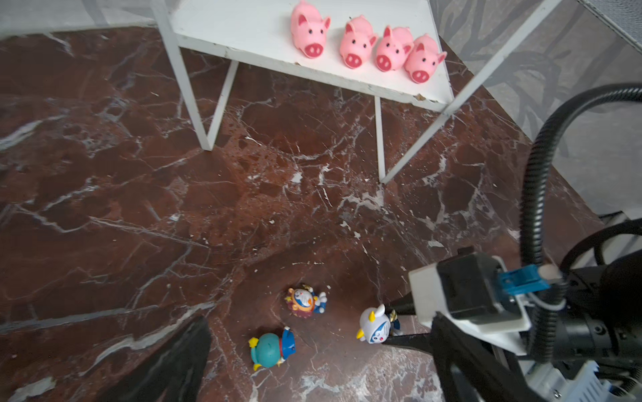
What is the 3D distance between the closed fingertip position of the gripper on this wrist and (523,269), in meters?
0.12

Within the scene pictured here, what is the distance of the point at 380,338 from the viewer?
209 mm

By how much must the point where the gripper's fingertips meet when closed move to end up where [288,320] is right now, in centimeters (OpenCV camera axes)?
(-3.8, 8.7, 18.3)

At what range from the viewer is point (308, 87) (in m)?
0.44

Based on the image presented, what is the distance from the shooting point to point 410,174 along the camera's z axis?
16.12 inches

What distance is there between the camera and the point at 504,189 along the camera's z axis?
0.45 meters

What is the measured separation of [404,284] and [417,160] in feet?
0.72

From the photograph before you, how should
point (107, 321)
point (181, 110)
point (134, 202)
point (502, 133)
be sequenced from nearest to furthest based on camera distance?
1. point (107, 321)
2. point (134, 202)
3. point (181, 110)
4. point (502, 133)

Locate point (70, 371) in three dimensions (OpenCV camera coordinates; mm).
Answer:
(-243, 156, 219)

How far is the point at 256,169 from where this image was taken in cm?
34.7

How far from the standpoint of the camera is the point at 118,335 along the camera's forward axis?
23.7cm

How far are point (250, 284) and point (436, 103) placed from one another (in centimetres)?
29.2

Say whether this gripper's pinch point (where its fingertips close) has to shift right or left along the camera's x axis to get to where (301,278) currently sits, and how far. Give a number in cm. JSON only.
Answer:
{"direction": "left", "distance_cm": 2.4}

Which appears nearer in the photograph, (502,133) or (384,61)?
(384,61)

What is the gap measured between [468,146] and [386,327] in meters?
0.42

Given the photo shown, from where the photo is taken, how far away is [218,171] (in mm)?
331

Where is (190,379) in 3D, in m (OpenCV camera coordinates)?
(-0.048, 0.062, 0.082)

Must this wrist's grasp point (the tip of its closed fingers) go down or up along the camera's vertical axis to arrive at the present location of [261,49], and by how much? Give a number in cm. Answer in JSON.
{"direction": "up", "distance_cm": 18.2}

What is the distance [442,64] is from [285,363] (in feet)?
1.24

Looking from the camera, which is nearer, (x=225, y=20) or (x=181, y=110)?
(x=225, y=20)

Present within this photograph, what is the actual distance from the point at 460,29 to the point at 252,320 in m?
0.86

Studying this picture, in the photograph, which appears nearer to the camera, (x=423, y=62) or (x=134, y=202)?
(x=423, y=62)

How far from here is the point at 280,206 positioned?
1.086 ft

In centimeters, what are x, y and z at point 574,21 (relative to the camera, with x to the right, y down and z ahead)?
(53.4, -34.8, 47.0)

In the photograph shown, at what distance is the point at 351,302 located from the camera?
0.30 meters

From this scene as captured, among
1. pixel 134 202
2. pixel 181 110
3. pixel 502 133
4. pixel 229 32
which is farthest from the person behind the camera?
pixel 502 133

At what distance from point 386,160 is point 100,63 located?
0.49 meters
